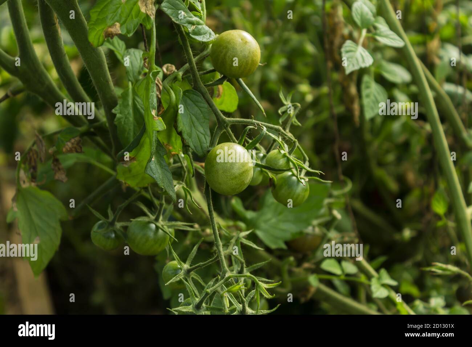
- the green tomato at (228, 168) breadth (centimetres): 2.9
